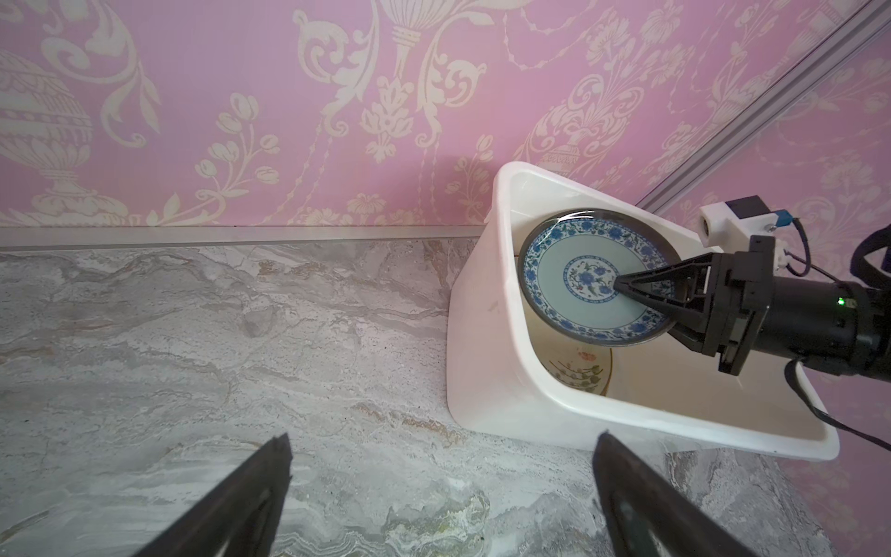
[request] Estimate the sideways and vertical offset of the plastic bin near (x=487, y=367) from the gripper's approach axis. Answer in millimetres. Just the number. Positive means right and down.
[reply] (37, 91)
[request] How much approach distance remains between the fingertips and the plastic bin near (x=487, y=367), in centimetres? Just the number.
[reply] 13.3
